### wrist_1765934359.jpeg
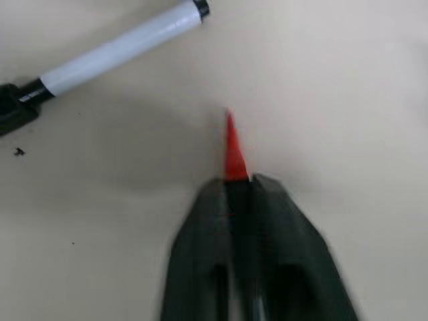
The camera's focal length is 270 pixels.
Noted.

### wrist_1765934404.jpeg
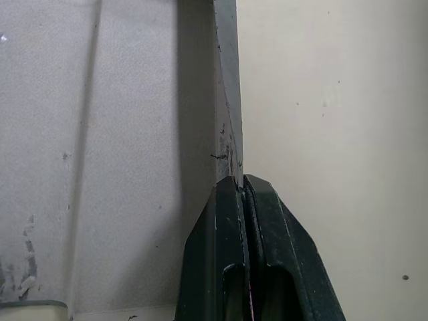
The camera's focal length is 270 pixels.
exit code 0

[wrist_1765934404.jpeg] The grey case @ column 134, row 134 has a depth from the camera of 4.9 inches.
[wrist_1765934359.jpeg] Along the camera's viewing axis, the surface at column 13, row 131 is 4.1 inches out.
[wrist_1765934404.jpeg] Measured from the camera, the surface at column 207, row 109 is 5.2 inches away.
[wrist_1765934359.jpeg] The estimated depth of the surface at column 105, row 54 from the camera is 4.2 inches.
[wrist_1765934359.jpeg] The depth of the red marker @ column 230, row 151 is 4.3 inches.
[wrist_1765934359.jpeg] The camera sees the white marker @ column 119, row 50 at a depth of 4.3 inches.
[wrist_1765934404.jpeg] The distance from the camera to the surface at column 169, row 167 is 4.8 inches.
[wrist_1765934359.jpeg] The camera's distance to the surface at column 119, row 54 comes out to 4.3 inches.
